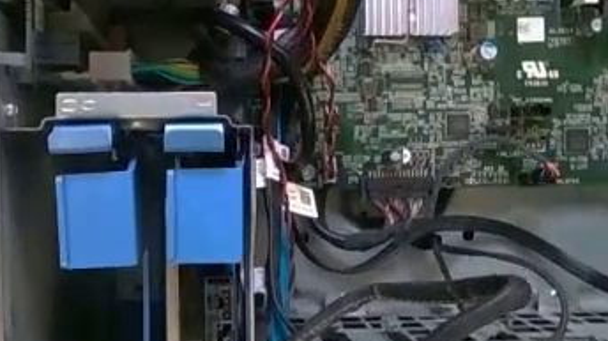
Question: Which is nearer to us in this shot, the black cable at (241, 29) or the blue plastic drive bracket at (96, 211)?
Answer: blue plastic drive bracket

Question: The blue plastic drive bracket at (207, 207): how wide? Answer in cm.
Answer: 2.1

